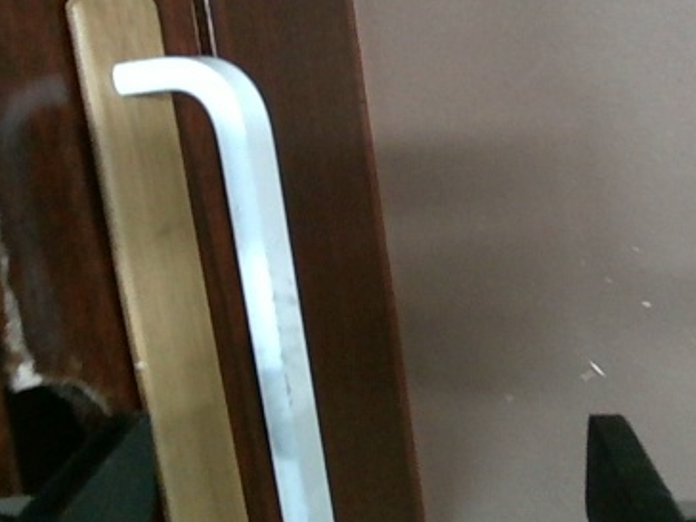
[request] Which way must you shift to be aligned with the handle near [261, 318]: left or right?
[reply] Left for the handle near [261, 318].
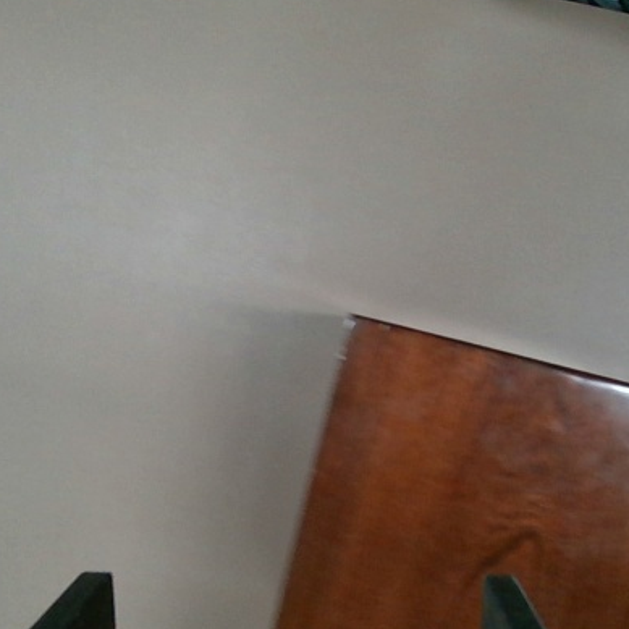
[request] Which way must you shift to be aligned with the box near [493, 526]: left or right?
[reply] Right for the box near [493, 526].
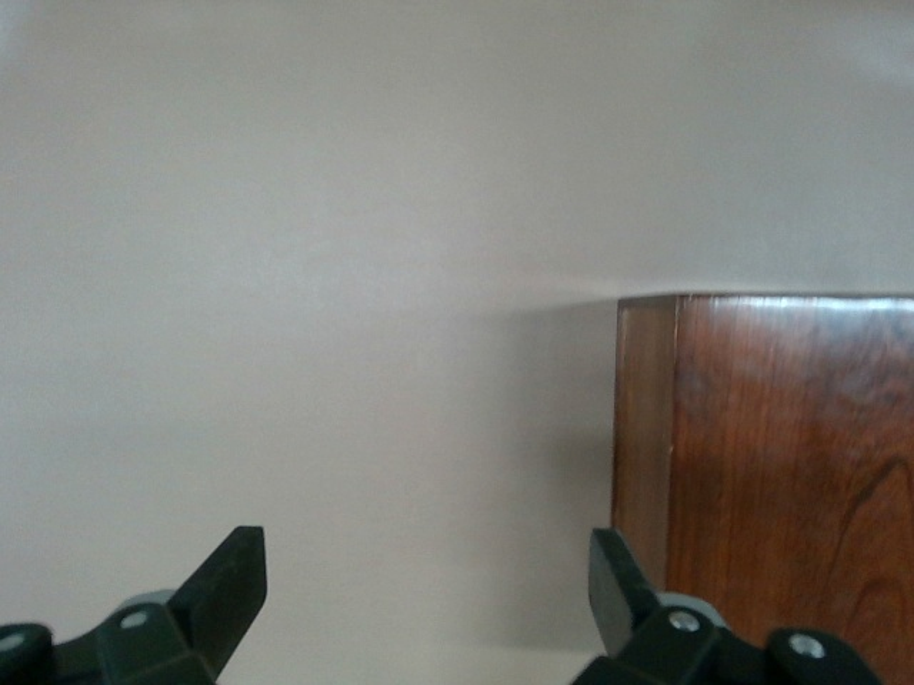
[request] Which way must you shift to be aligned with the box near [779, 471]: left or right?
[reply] Right for the box near [779, 471].
